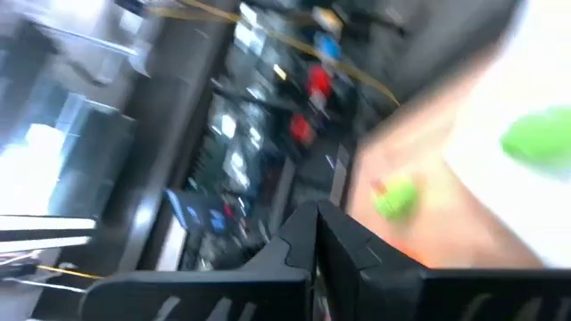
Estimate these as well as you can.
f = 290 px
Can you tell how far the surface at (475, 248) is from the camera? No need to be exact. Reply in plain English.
Looks like 0.3 m.
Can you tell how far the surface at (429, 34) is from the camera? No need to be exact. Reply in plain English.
Depth: 3.0 m.
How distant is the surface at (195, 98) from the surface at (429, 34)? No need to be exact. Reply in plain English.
Estimated: 2.7 m.
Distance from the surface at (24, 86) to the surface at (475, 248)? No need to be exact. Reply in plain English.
Straight line: 3.7 m.
